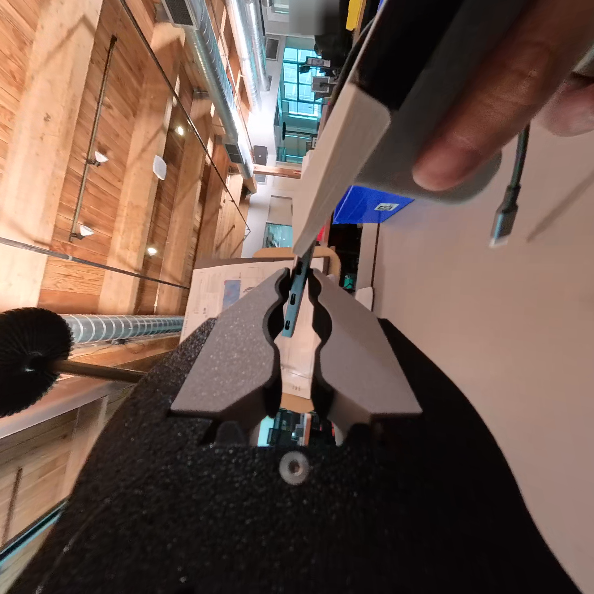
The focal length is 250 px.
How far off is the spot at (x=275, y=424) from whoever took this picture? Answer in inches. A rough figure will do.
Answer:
Estimated at 114 in.
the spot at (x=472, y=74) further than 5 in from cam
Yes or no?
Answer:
no
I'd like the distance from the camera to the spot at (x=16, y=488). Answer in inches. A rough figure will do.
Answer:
It's 98 in away.
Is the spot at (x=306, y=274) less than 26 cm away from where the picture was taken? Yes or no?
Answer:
yes
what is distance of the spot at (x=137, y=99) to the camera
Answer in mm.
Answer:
The camera is 3372 mm from the spot at (x=137, y=99).
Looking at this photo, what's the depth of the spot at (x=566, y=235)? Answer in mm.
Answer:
Its depth is about 144 mm.
